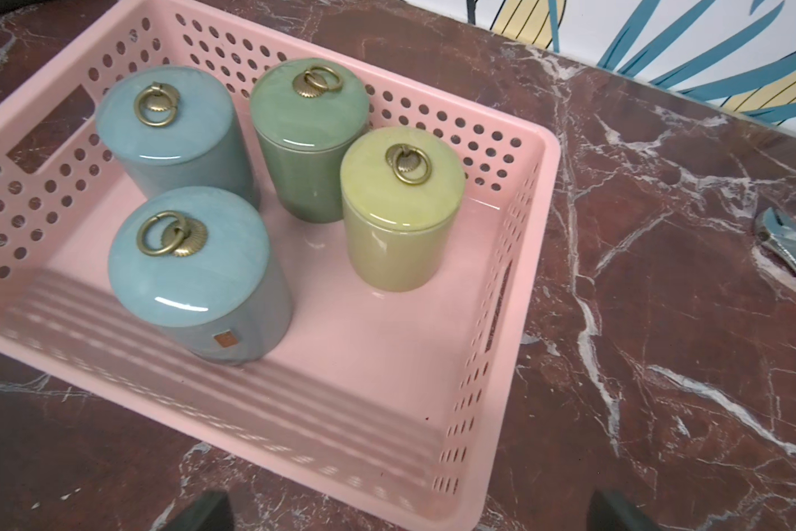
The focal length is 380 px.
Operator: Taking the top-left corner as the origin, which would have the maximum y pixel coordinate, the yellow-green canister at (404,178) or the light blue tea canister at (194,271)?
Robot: The light blue tea canister.
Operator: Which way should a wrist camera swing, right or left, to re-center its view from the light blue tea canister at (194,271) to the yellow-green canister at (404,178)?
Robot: Right.
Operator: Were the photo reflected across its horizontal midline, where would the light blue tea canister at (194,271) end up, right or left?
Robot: Left.
